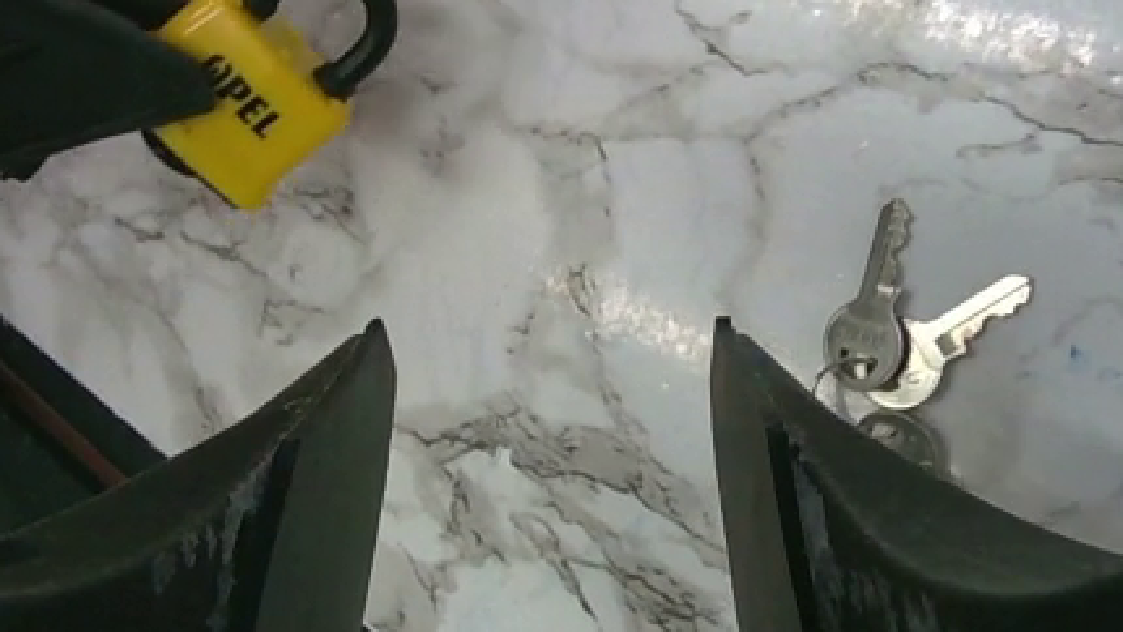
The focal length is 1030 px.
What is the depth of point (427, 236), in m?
0.290
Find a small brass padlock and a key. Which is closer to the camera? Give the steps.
Small brass padlock: pixel (280, 100), depth ≈ 23.9 cm
Key: pixel (941, 338), depth ≈ 21.0 cm
Compare the depths: 21.0 < 23.9
Closer to the camera: key
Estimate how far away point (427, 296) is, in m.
0.290
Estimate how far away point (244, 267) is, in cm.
33.5
